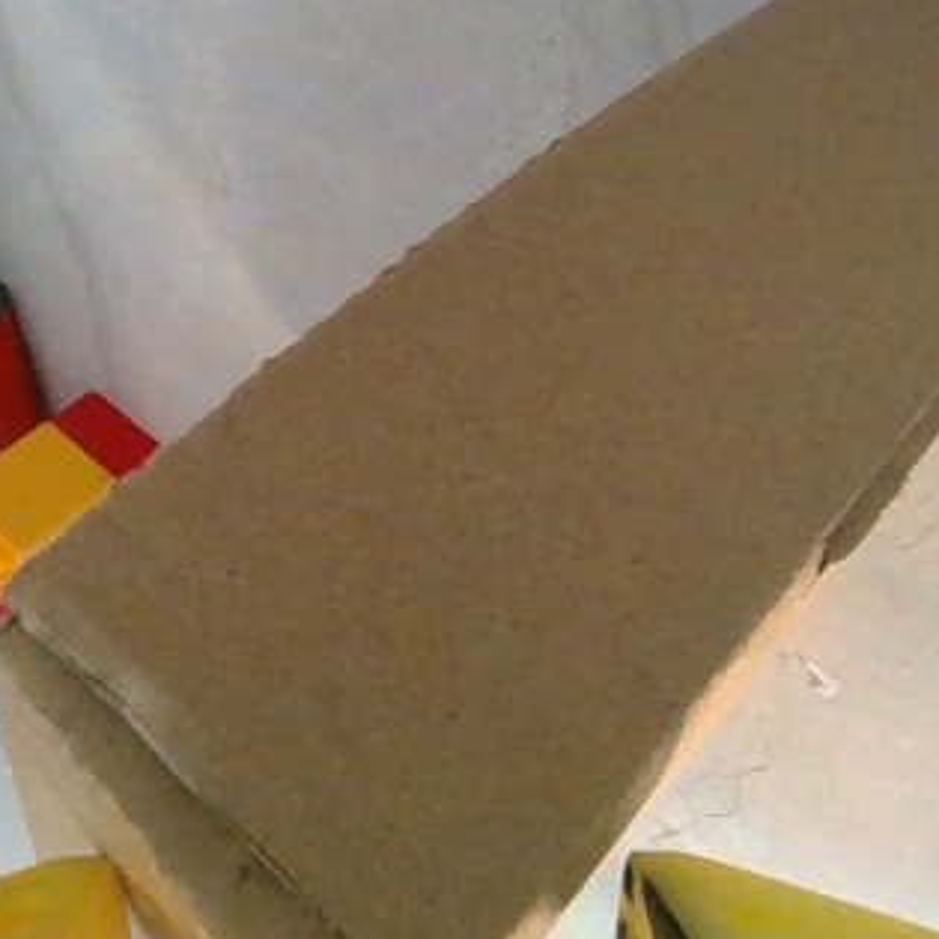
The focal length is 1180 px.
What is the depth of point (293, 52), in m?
0.230
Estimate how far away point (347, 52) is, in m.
0.221
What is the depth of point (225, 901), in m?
0.075
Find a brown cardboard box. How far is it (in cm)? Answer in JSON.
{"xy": [365, 660], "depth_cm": 8.2}
